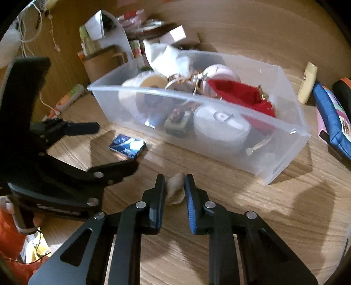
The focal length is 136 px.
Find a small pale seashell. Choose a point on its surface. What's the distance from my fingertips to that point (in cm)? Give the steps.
Where the fingertips would meet: pixel (174, 183), depth ≈ 12.9 cm
Small pale seashell: pixel (175, 189), depth ≈ 11.1 cm
Forward = object depth - fingertip depth = 11.1 - 12.9 = -1.8 cm
Right of the fingertips ≈ 0.1 cm
Down from the fingertips ≈ 0.0 cm
Distance = √(forward² + right² + down²) = √((-1.8)² + 0.1² + 0.0²) = 1.8 cm
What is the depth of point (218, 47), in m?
0.26
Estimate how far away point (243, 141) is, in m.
0.10
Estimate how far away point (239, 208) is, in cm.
10.5
